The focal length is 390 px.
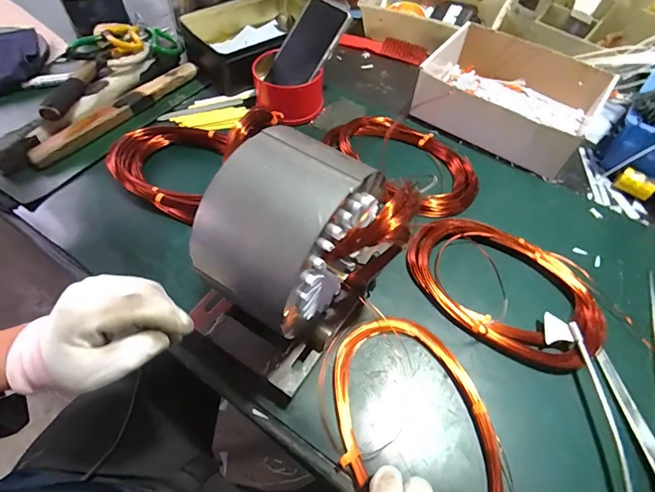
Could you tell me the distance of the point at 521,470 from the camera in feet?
1.167

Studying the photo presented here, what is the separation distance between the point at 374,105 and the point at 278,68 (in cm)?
16.8

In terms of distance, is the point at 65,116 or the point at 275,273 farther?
the point at 65,116

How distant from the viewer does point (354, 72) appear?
2.299 ft

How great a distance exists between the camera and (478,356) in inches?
16.13

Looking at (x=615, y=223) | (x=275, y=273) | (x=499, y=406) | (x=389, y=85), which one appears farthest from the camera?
(x=389, y=85)

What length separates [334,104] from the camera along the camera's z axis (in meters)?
0.641

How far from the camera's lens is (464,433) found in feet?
1.209

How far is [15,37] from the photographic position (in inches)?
26.32

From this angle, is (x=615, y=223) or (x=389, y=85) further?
(x=389, y=85)

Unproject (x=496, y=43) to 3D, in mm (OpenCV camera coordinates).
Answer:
(281, -335, 644)

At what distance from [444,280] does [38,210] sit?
520mm

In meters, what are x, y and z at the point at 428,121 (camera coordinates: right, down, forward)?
(0.159, -0.197, 0.614)

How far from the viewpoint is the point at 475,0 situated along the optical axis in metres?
0.772

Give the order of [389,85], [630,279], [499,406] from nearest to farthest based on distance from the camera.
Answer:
[499,406] → [630,279] → [389,85]

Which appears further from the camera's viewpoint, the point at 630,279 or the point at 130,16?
the point at 130,16

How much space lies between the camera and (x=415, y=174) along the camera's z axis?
57.9 centimetres

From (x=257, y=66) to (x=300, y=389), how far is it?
47.3cm

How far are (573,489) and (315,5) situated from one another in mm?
666

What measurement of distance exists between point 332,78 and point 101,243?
466 mm

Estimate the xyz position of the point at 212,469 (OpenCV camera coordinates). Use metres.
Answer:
(-0.143, 0.280, 0.486)

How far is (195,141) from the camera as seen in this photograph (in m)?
0.571

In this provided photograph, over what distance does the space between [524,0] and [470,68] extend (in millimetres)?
154
